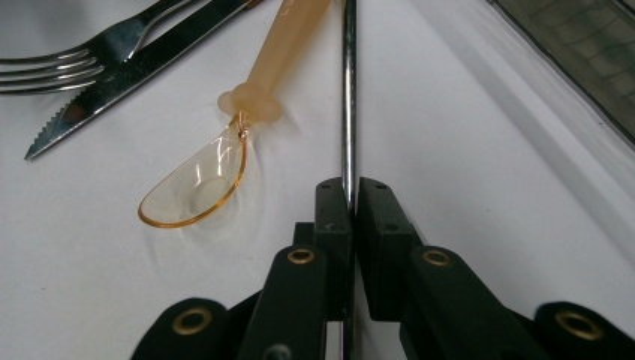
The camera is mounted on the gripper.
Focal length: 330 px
i need the depth for point x=298, y=81 -> 13.5 cm from the camera.
What's the distance to point x=244, y=132 from the camera position? -> Roughly 12.6 cm from the viewpoint.
What's the distance to point x=541, y=74 from the camera position? -> About 13.3 cm from the camera.
Guess how far point x=569, y=297 is from the lens. -> Estimated at 10.2 cm.
Taking point x=211, y=207 as the closer one, how much farther is point x=160, y=33? -> Depth difference is 2.9 cm.
What is the distance between point x=54, y=278 and point x=160, y=33, measured point to point? -> roughly 10.6 cm
